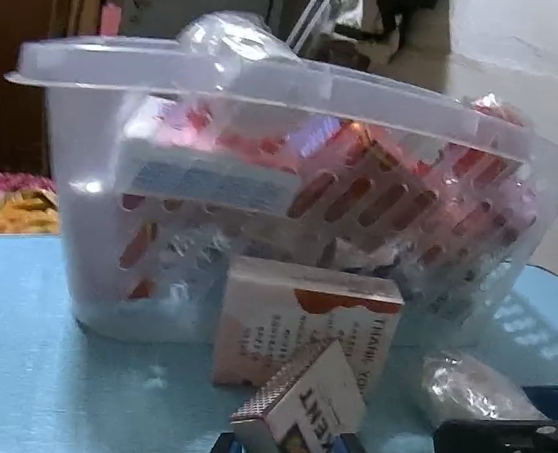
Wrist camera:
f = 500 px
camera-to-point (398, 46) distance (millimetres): 1377
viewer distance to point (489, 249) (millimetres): 241
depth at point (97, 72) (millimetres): 159
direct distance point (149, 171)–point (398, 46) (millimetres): 1361
